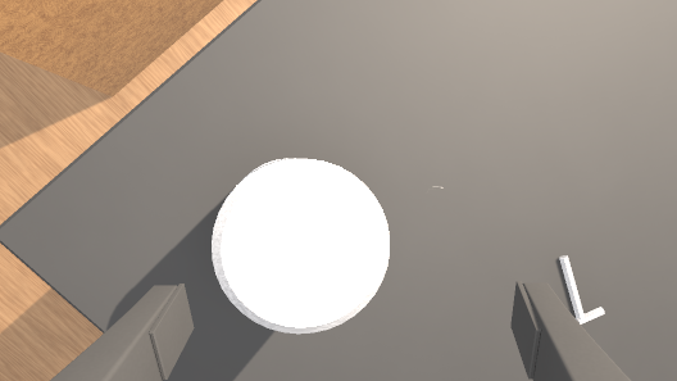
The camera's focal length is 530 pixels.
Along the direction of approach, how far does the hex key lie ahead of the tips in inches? About 7.7 in
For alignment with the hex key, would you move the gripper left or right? Right
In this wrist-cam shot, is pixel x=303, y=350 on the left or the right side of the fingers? Left
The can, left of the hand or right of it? Left
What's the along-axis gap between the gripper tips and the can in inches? About 3.0 in
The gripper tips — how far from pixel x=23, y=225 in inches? About 9.7 in
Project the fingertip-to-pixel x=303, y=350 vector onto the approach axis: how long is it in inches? About 6.0 in
